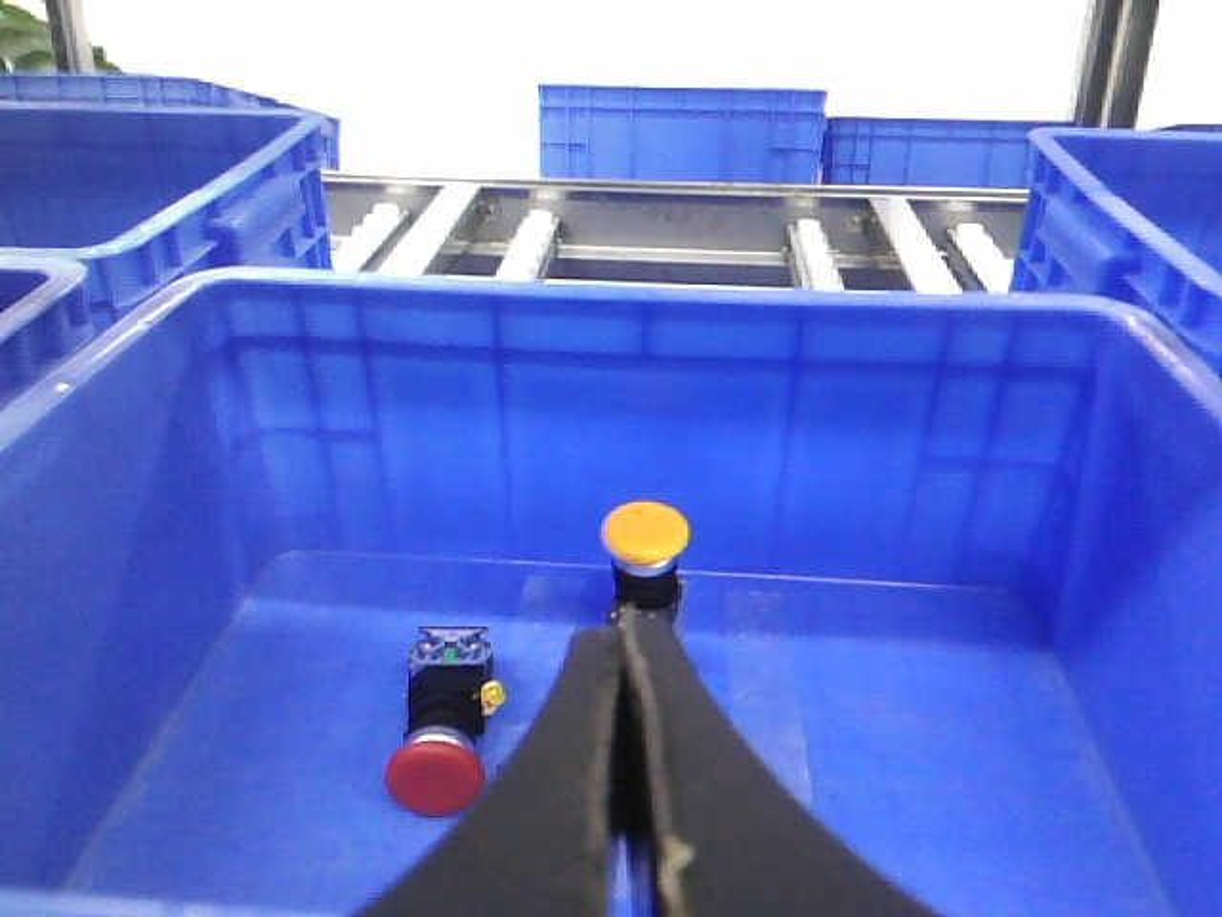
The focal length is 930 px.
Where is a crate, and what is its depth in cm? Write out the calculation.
Pixel: (600, 132)
Endpoints: (540, 131), (821, 137)
Span in pixels = sqrt((821 - 540)**2 + (137 - 131)**2) = 281 px
Real span ~ 37.4 cm
Distance from the camera = focal length * real span / span in pixels = 930 * 37.4 / 281 = 123.8 cm
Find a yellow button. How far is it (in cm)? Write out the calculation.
Pixel: (646, 533)
Endpoints: (602, 533), (690, 533)
Span in pixels = 690 - 602 = 88 px
Real span ~ 3.7 cm
Distance from the camera = focal length * real span / span in pixels = 930 * 3.7 / 88 = 39.1 cm
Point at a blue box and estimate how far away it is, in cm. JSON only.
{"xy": [951, 619], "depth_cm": 45.2}
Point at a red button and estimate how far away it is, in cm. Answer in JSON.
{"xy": [434, 778], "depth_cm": 35.2}
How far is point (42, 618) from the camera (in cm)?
32.5
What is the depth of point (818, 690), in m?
0.416
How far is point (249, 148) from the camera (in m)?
0.703
